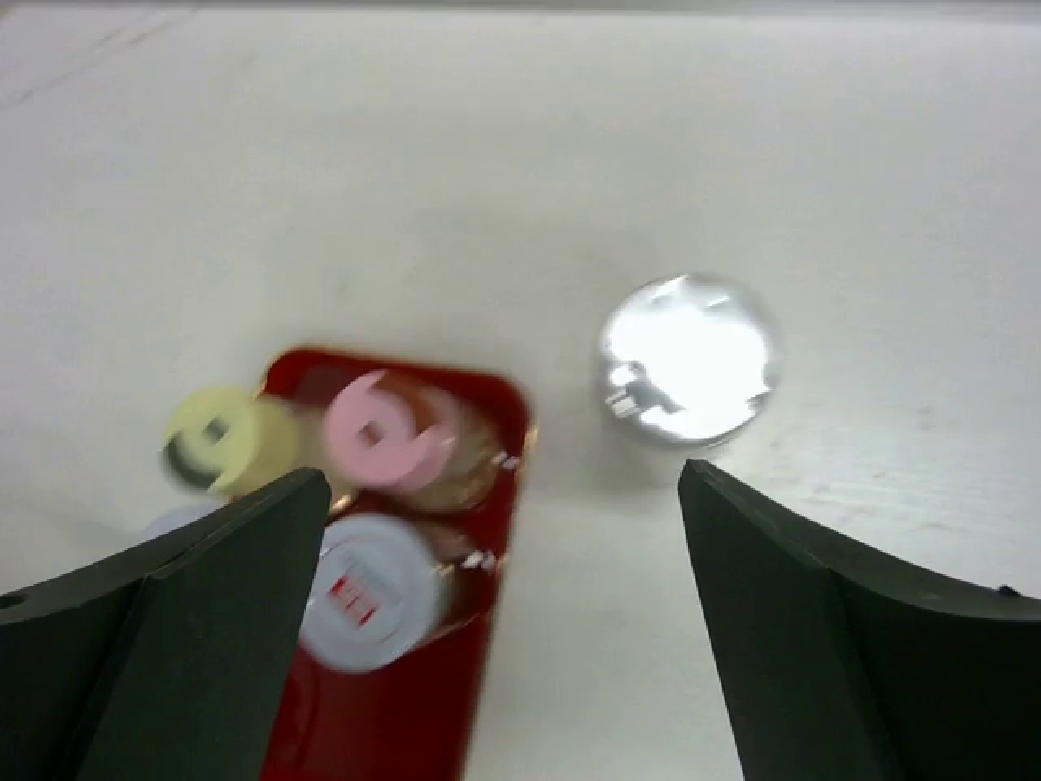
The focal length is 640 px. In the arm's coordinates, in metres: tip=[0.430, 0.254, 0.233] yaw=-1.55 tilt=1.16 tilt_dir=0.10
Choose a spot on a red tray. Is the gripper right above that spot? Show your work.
Red tray: pixel (396, 723)
Going straight down, the gripper lands at: (581, 536)
Offset right in the image ≈ -0.102 m
Offset up in the image ≈ -0.096 m
Image right, in the arm's axes = (cos(yaw), sin(yaw)) = (cos(-1.55), sin(-1.55)) = (0.021, -1.000)
Image up, in the arm's axes = (-sin(yaw), cos(yaw)) = (1.000, 0.021)
Move = offset right · image right + offset up · image up = -0.102 · (0.021, -1.000) + (-0.096) · (1.000, 0.021) = (-0.098, 0.100) m
New position = tip + move = (0.430, 0.254) + (-0.098, 0.100) = (0.332, 0.354) m
Length of the move = √((-0.098)² + 0.100²) = 0.140 m
Lined up (within 0.02 m)? 0.140 ≥ 0.02, so no
